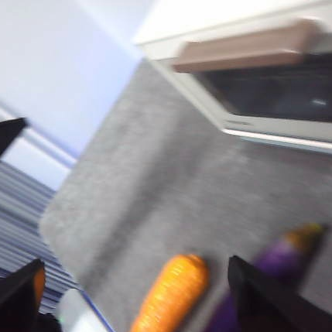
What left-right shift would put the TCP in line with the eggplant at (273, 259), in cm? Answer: 13.1 cm right
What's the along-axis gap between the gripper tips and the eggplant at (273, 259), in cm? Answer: about 18.2 cm
